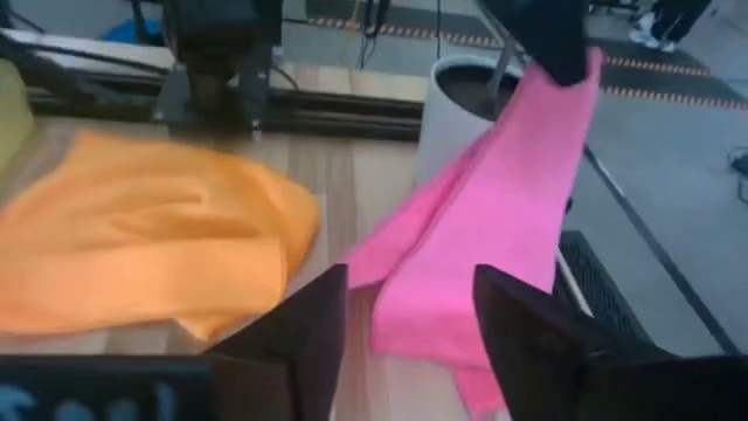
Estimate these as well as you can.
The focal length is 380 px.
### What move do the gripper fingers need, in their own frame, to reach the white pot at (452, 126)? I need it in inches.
right: 2.5 in; up: 0.2 in; forward: 10.8 in

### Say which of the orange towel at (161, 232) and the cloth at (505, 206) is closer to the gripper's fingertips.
the cloth

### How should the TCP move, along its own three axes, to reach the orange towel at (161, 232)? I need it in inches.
left: 7.9 in; down: 3.1 in; forward: 8.3 in

